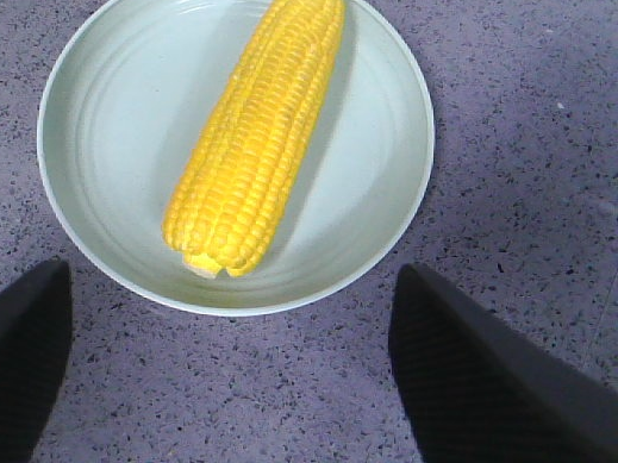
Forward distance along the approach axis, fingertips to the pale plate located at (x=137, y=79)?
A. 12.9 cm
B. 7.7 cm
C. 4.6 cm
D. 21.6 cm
D. 21.6 cm
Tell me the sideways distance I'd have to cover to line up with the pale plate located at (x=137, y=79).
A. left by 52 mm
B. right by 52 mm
A. left by 52 mm
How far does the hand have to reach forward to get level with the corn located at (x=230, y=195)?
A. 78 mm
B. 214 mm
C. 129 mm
C. 129 mm
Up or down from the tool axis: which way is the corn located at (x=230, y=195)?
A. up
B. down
B. down
